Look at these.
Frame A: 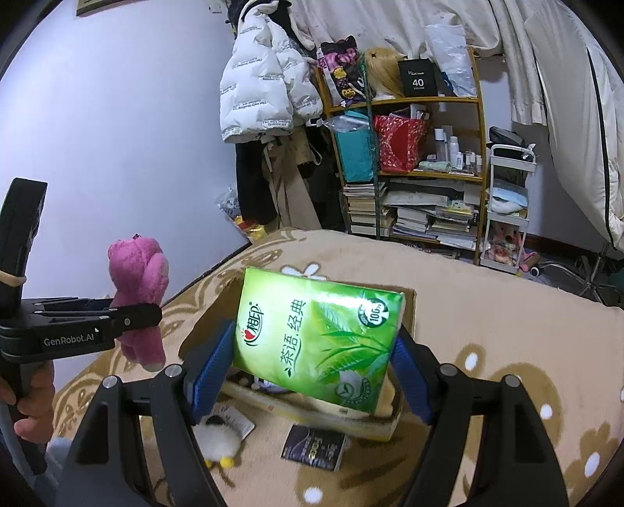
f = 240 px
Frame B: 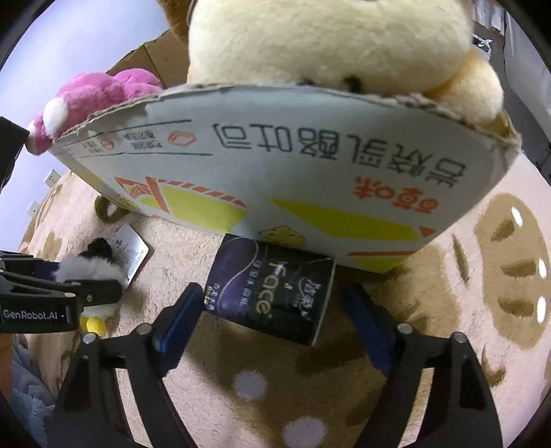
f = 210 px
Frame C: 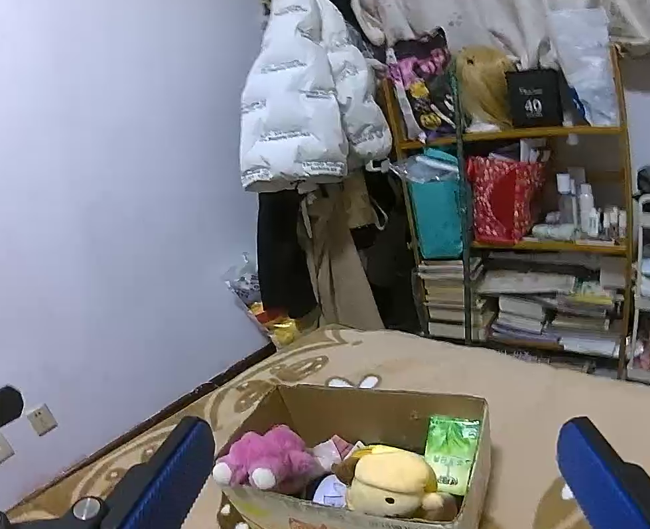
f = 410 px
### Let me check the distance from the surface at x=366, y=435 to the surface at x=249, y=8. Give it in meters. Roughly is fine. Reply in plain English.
That's roughly 1.69 m.

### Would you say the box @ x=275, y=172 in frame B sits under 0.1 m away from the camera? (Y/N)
Y

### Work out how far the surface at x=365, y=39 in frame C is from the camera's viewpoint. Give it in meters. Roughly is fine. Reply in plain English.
Its depth is about 1.30 m.

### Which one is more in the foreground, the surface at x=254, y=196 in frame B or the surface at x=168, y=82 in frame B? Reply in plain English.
Pretty sure it's the surface at x=254, y=196 in frame B.

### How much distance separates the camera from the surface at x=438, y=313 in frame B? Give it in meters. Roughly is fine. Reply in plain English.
Maybe 0.10 m.

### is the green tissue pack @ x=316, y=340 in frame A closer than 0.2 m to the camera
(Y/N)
Y

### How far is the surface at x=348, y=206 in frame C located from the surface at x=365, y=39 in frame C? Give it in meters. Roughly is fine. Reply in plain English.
0.62 m

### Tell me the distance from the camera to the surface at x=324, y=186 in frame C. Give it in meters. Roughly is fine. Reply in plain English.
Its depth is about 1.31 m.

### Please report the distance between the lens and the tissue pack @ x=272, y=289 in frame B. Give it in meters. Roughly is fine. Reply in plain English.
Looks like 0.10 m.

